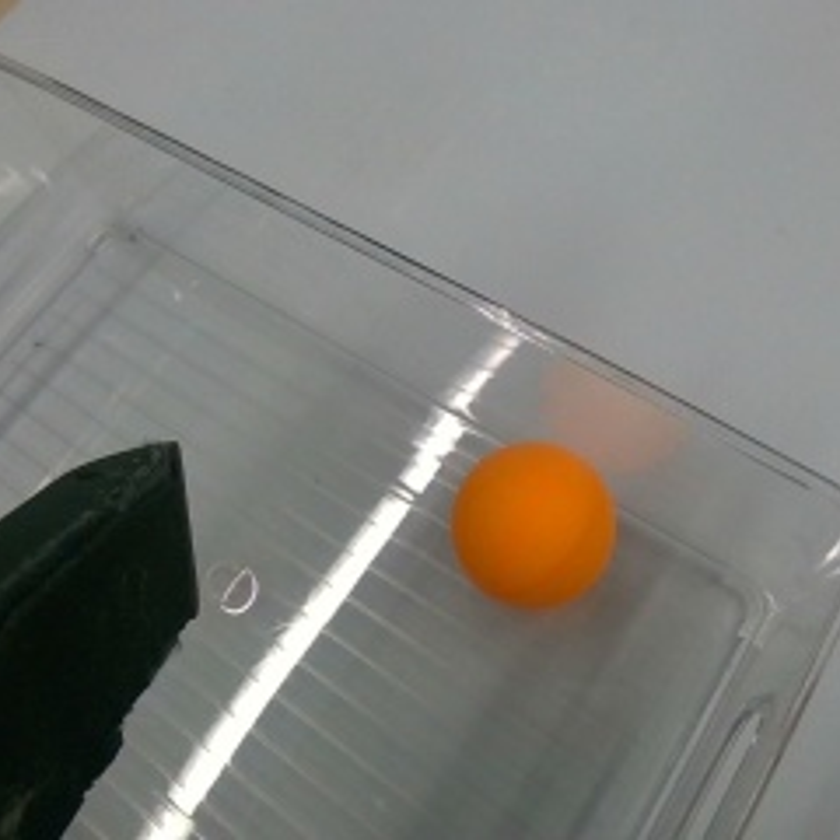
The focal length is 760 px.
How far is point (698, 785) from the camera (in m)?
0.18
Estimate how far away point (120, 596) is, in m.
0.07
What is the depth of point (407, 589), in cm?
20.7
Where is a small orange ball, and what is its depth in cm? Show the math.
Pixel: (537, 509)
Edges: (533, 442), (533, 607)
Size in pixels = 607 − 442 = 165 px
Physical size ≈ 3.8 cm
Distance = focal length × physical size ÷ size in pixels = 760 × 3.8 ÷ 165 = 17.5 cm
